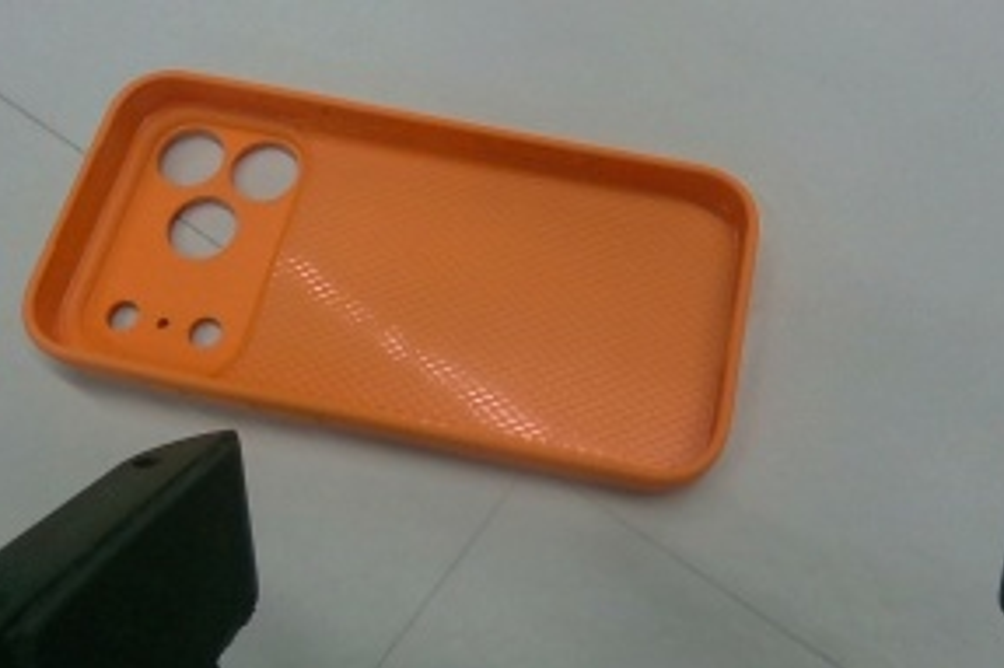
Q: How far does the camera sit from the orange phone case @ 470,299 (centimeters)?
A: It's roughly 17.4 centimeters from the lens.
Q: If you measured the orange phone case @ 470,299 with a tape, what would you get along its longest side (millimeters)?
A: About 157 millimeters, I think.
